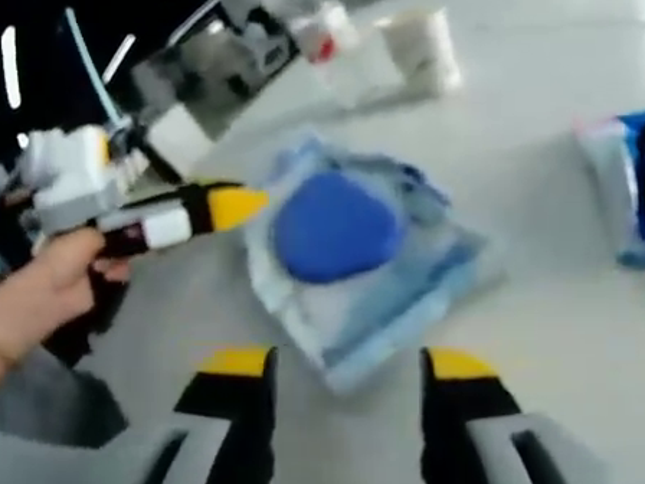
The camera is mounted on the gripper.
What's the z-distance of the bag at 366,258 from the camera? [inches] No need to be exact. 7
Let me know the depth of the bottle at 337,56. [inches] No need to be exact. 10
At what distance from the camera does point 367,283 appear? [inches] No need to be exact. 6
